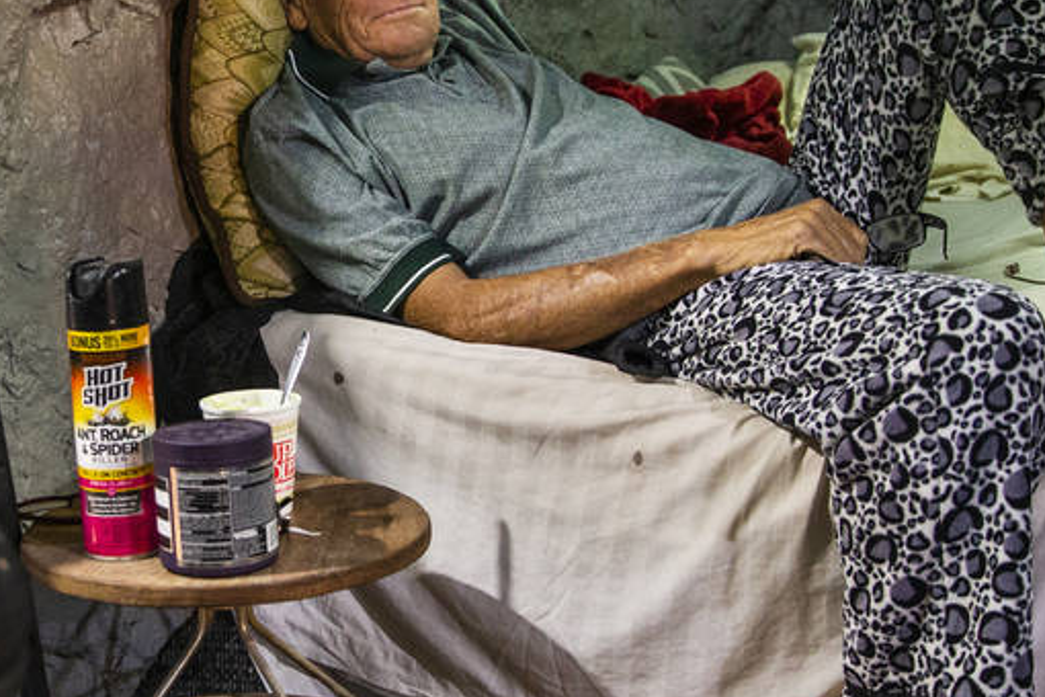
**What's the end-to-end length of the bug spray can near x=109, y=404 in centimetres? Just the number.**
22

**What is the depth value of the pillow behind head near x=230, y=48 in centimetres? Just the number.**
194

**Looking at the picture, what's the actual width of the bug spray can near x=109, y=404 in centimetres? Just the number.**
6

